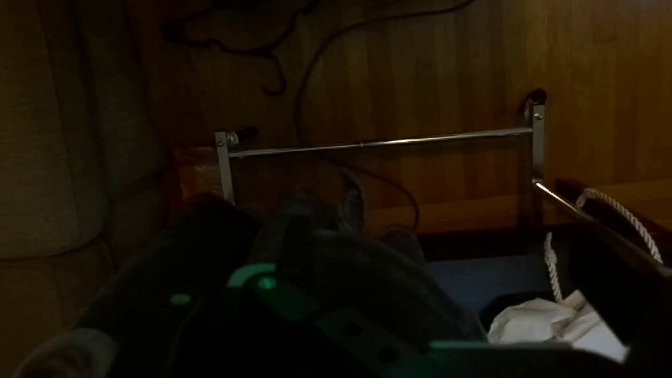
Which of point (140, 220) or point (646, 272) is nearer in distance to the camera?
point (646, 272)

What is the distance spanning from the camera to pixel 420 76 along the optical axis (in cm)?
111.8

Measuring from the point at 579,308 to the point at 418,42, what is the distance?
661mm

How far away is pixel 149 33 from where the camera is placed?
1104 millimetres

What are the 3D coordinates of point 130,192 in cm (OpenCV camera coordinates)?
(-42.8, 0.8, 101.5)

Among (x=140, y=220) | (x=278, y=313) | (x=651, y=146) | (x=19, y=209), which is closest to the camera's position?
(x=278, y=313)

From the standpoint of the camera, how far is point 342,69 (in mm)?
1115

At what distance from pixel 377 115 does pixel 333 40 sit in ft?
0.653

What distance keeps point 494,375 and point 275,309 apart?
47mm

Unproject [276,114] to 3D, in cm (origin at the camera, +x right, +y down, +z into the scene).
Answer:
(-14.1, -17.6, 114.2)

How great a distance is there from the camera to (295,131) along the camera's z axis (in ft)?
3.777

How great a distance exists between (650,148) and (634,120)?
0.282 ft

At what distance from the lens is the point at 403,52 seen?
43.51 inches

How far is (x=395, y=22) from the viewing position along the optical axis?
3.573ft

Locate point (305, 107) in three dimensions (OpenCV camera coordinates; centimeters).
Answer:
(-7.2, -19.2, 113.8)

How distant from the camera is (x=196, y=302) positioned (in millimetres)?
108

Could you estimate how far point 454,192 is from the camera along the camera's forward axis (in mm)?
1186

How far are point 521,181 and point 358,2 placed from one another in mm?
580

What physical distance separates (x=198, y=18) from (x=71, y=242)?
0.556 metres

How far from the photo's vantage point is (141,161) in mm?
1057

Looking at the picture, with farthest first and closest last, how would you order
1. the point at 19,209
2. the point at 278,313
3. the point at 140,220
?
the point at 140,220 → the point at 19,209 → the point at 278,313

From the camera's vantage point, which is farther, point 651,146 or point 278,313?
point 651,146

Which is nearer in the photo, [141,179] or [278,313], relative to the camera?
[278,313]
